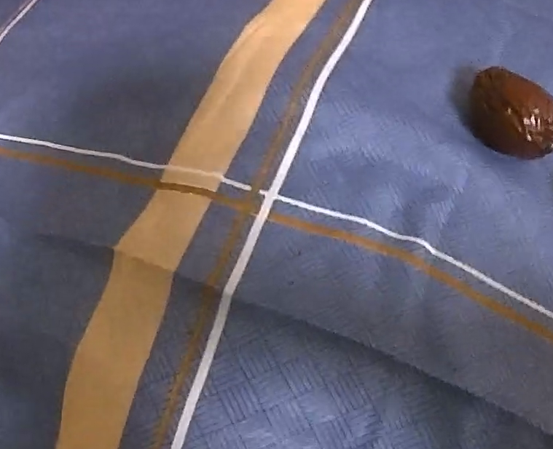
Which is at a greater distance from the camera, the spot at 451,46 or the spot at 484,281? the spot at 451,46
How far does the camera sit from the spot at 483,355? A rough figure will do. 5 inches
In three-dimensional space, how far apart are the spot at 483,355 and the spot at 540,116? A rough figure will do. 4 inches
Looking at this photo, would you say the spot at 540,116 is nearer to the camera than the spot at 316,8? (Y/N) Y
